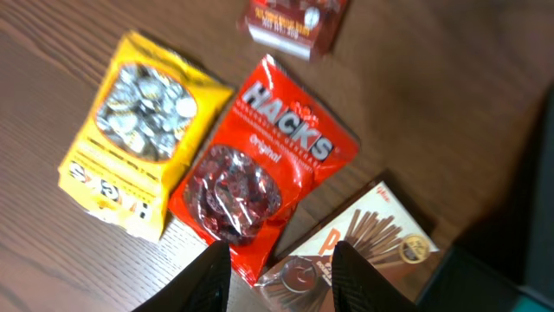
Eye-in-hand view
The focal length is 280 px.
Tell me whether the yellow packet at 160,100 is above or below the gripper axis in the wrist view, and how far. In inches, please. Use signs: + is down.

-0.3

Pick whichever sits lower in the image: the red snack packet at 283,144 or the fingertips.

the fingertips

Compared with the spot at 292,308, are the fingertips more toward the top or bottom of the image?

top

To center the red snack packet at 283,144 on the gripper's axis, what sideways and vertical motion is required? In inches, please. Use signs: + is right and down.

0.2, 0.8

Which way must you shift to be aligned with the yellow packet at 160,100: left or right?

left

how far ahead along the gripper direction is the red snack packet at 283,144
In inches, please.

5.6

